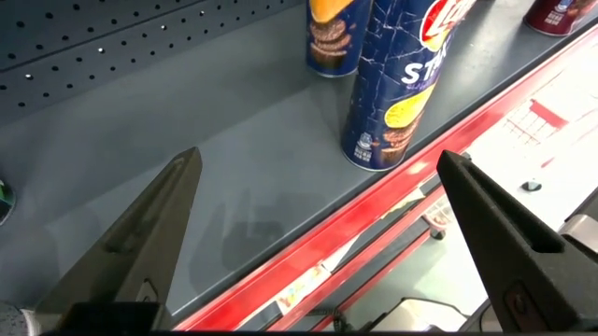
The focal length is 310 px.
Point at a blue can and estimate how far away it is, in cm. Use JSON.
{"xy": [412, 24], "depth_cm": 18.1}
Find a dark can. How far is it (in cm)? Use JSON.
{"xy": [337, 17], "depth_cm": 30.3}
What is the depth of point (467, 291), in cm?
114.9
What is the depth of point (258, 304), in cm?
25.4
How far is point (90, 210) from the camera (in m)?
0.27
